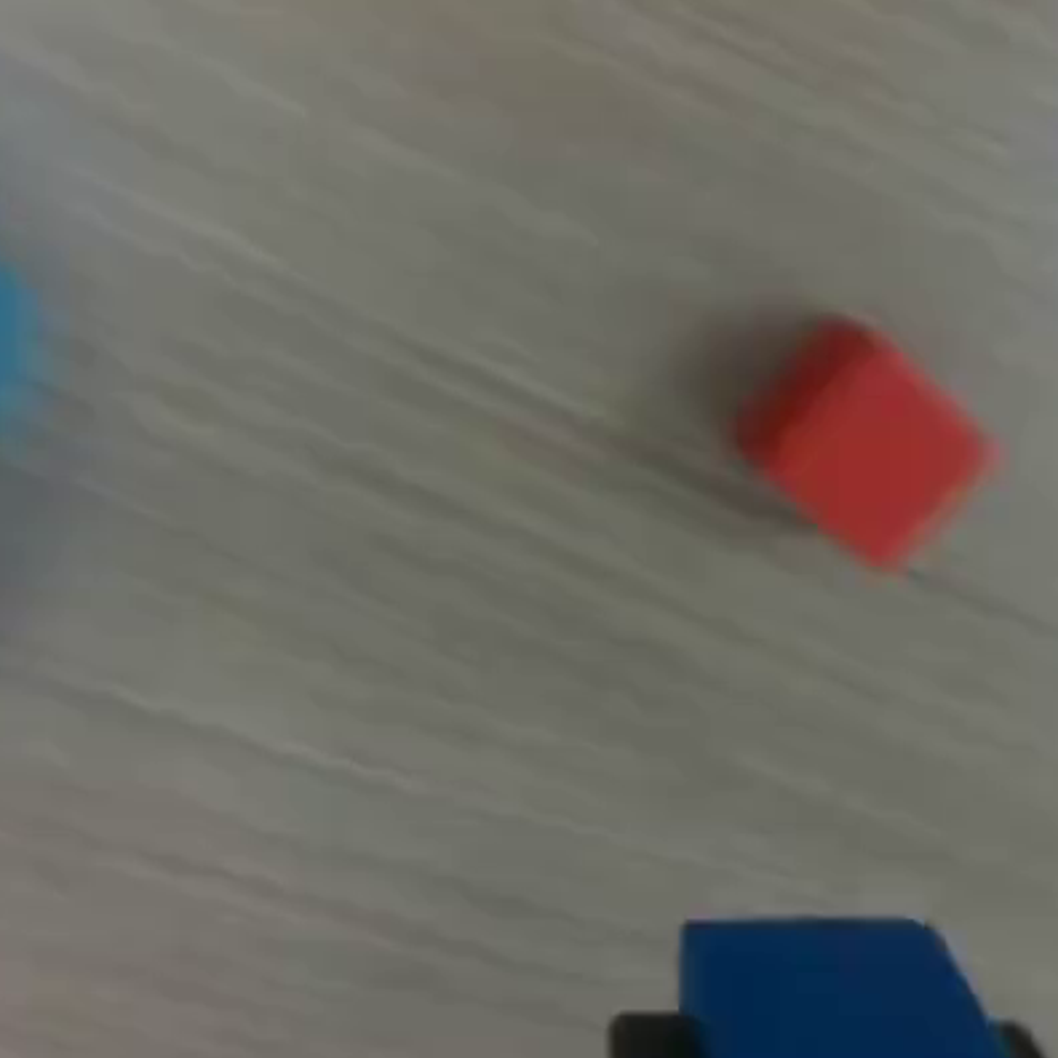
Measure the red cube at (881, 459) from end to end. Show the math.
Physical size ≈ 3.2 cm
Opposite edges: (786, 372), (944, 516)
Size in the image = sqrt((944 - 786)^2 + (516 - 372)^2) = 214 px
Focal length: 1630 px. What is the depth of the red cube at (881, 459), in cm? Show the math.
Depth = focal length * physical size / size in the image = 1630 * 3.2 / 214 = 24.4 cm
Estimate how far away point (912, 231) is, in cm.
25.0
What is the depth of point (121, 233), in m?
0.241
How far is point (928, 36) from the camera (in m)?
0.241
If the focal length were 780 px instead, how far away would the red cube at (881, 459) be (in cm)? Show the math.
Depth = focal length * physical size / size in the image = 780 * 3.2 / 214 = 11.7 cm
